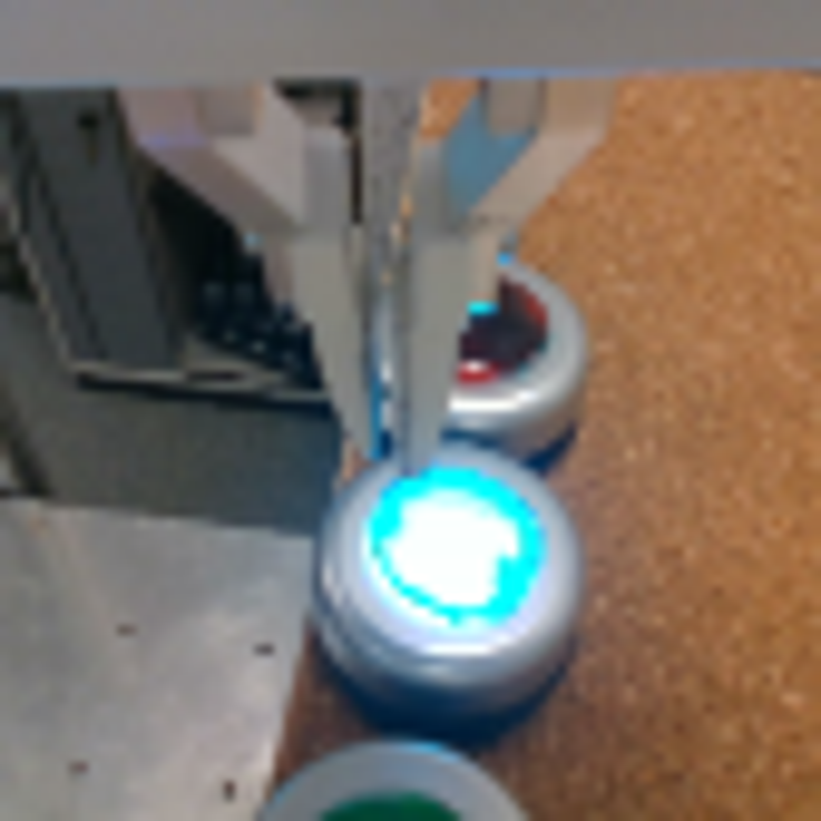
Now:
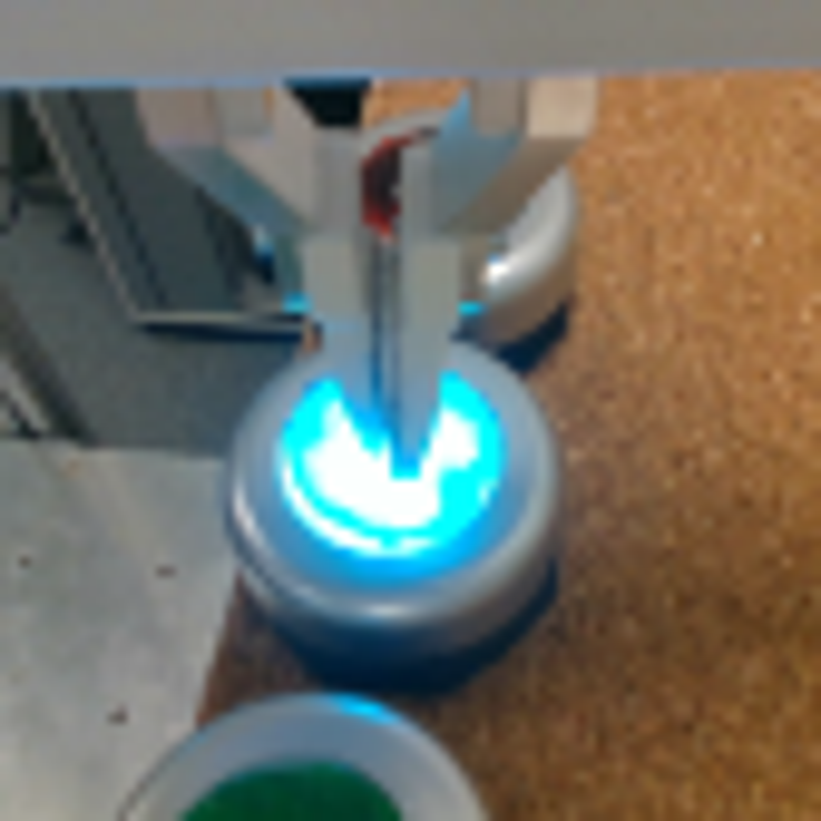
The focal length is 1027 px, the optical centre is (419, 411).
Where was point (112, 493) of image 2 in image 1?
[75, 551]
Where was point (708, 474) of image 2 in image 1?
[688, 569]
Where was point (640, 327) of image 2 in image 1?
[631, 443]
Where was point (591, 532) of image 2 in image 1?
[595, 614]
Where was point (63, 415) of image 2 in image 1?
[30, 473]
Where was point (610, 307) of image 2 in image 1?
[607, 425]
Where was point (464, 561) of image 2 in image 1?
[513, 636]
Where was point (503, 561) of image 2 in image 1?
[542, 636]
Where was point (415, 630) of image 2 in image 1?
[472, 690]
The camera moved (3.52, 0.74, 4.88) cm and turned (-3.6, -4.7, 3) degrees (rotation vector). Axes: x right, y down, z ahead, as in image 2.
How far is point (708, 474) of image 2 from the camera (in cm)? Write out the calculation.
In image 1: (688, 569)
Lens distortion: small
With the camera's turn undone = (688, 569) rotated by (3.6, 4.7, -3) degrees = (784, 490)
Parallax in x = 784 - 708 = 76 px
Pixels from centre = 784 - 419 = 365 px
Depth = (focal length * move right - pixels from centre * move ahead) / parallax = (1027 * 3.52 - 365 * 4.88) / 76 = (3615.04 - 1781.2) / 76 = 1833.84 / 76 = 24.1 cm
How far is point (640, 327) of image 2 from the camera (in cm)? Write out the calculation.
In image 1: (631, 443)
Lens distortion: small
With the camera's turn undone = (631, 443) rotated by (3.6, 4.7, -3) degrees = (720, 365)
Parallax in x = 720 - 640 = 80 px
Pixels from centre = 720 - 419 = 301 px
Depth = (focal length * move right - pixels from centre * move ahead) / parallax = (1027 * 3.52 - 301 * 4.88) / 80 = (3615.04 - 1468.88) / 80 = 2146.16 / 80 = 26.8 cm
